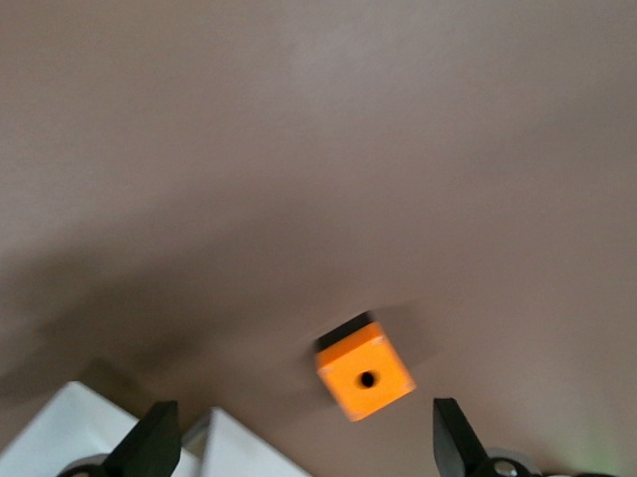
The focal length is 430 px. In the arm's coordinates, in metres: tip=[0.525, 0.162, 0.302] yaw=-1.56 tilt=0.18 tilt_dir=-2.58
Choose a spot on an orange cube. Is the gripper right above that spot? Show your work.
Orange cube: pixel (363, 373)
Where the gripper would land: (293, 229)
Gap right in the image ≈ 0.068 m
Gap up in the image ≈ -0.151 m
Image right, in the arm's axes = (cos(yaw), sin(yaw)) = (cos(-1.56), sin(-1.56)) = (0.011, -1.000)
Image up, in the arm's axes = (-sin(yaw), cos(yaw)) = (1.000, 0.011)
Move = gap right * image right + gap up * image up = 0.068 * (0.011, -1.000) + (-0.151) * (1.000, 0.011) = (-0.150, -0.070) m
Target = tip + move = (0.525, 0.162) + (-0.150, -0.070) = (0.375, 0.092) m
Length of the move = sqrt((-0.150)^2 + (-0.070)^2) = 0.166 m
Lined up (within 0.02 m)? 0.166 >= 0.02, so no
